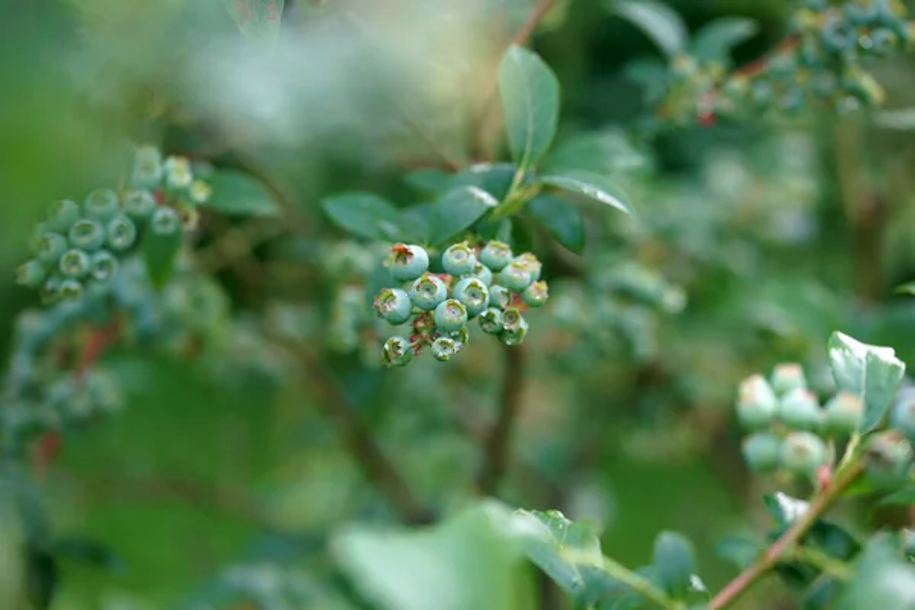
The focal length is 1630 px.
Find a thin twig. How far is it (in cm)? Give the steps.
Pixel: (359, 438)
Endpoints: (281, 337), (420, 523)
Apparent size = sqrt((420 - 281)**2 + (523 - 337)**2) = 232 px
Real size ~ 9.4 cm
Distance from the camera = focal length * real size / apparent size = 1630 * 9.4 / 232 = 66.0 cm
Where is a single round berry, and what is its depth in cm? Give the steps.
Pixel: (755, 403)
Endpoints: (755, 375), (757, 429)
Apparent size = sqrt((757 - 755)**2 + (429 - 375)**2) = 54 px
Real size ~ 1.2 cm
Distance from the camera = focal length * real size / apparent size = 1630 * 1.2 / 54 = 36.2 cm
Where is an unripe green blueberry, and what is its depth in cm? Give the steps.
Pixel: (888, 459)
Endpoints: (882, 487), (894, 430)
Apparent size = sqrt((894 - 882)**2 + (487 - 430)**2) = 58 px
Real size ~ 1.2 cm
Distance from the camera = focal length * real size / apparent size = 1630 * 1.2 / 58 = 33.7 cm
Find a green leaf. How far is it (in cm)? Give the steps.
Pixel: (528, 104)
Endpoints: (523, 49), (534, 163)
Apparent size = sqrt((534 - 523)**2 + (163 - 49)**2) = 115 px
Real size ~ 3.0 cm
Distance from the camera = focal length * real size / apparent size = 1630 * 3.0 / 115 = 42.5 cm
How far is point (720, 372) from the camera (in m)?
0.738
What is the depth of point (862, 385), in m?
0.360
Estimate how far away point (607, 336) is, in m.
0.593
